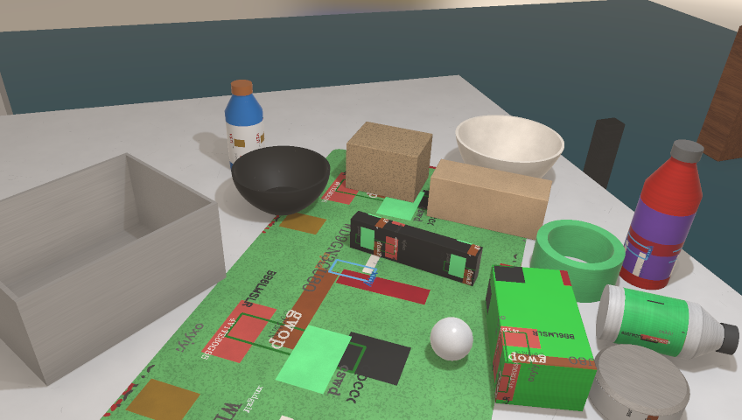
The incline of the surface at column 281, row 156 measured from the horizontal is 74 degrees.
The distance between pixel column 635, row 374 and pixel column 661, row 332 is 7 cm.
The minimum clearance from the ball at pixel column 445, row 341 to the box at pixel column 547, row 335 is 2 cm.
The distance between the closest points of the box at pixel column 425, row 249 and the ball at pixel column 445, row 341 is 9 cm.
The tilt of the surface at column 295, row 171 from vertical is 36 degrees.
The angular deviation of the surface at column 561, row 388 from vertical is 0 degrees.
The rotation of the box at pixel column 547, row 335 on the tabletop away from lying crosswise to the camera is 85 degrees.
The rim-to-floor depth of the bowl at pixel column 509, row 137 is 7 cm.
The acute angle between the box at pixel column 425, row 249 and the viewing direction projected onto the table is 66 degrees.
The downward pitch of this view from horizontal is 33 degrees.
